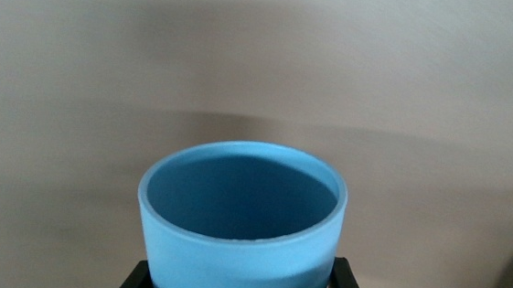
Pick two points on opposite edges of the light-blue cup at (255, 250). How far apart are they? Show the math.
True span ≈ 6.8 cm
Edge pixels: (146, 250), (336, 250)
Span in the image = 336 − 146 = 190 px
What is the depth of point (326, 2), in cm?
19.1
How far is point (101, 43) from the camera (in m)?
0.20
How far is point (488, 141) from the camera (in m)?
0.21
